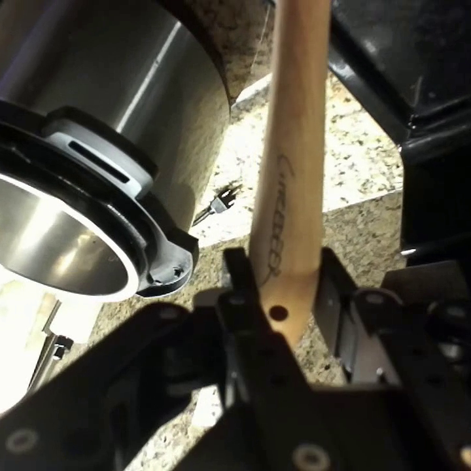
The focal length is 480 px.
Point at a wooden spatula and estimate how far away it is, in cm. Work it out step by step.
Position in the image: (294, 157)
Edge pixels: (260, 169), (323, 176)
Size in pixels = sqrt((323 - 260)^2 + (176 - 169)^2) = 63 px
Physical size ≈ 2.1 cm
Distance from the camera = focal length * physical size / size in pixels = 480 * 2.1 / 63 = 16.0 cm
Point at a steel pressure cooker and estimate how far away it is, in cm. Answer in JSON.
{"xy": [141, 71], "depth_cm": 33.7}
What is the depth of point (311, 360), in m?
0.48
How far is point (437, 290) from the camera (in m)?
0.28
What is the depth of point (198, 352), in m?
0.12
